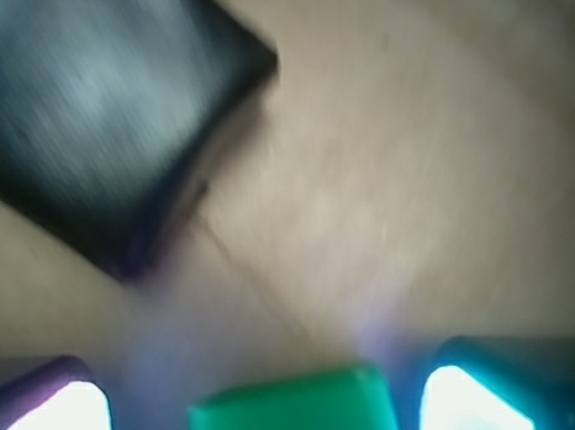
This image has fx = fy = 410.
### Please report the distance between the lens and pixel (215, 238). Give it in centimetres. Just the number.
7.4

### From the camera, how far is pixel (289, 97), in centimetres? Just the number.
7.9

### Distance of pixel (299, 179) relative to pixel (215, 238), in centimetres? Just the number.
1.9

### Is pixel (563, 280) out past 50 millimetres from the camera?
Yes

